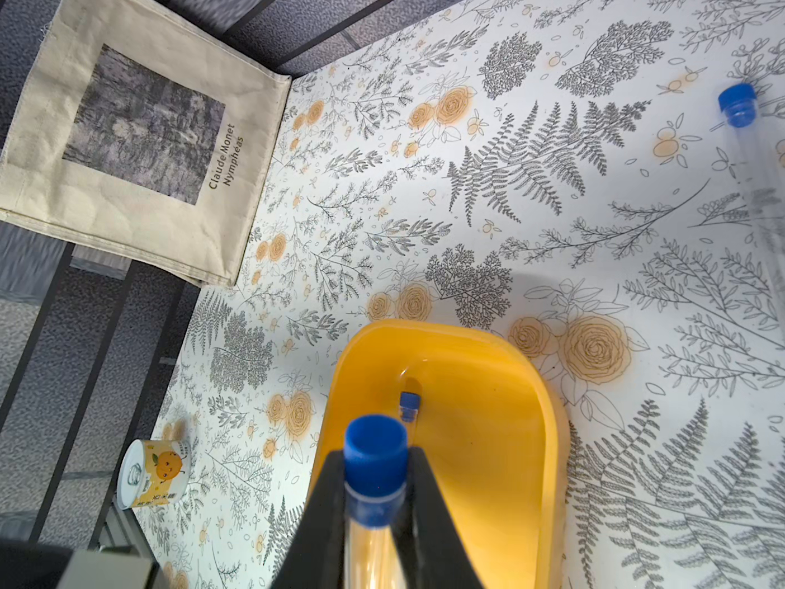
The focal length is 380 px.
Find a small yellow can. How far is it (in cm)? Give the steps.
Pixel: (154, 473)
Endpoints: (117, 475), (189, 475)
Size in the image = 189 − 117 = 72 px
Real size ≈ 9.0 cm
Depth = focal length × real size / size in the image = 380 × 9.0 / 72 = 47.5 cm
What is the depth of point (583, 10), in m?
0.314
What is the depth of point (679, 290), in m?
0.218
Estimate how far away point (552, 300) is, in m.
0.263
